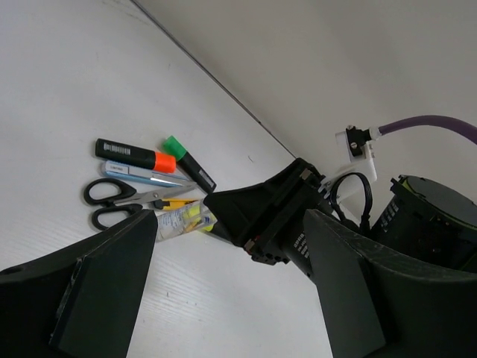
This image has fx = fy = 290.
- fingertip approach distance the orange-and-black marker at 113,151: 17 cm
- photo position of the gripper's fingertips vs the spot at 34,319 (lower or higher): higher
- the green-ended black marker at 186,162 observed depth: 43 cm
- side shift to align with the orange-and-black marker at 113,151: left: 15 cm
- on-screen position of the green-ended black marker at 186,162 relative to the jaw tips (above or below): above
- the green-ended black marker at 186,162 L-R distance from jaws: left: 7 cm
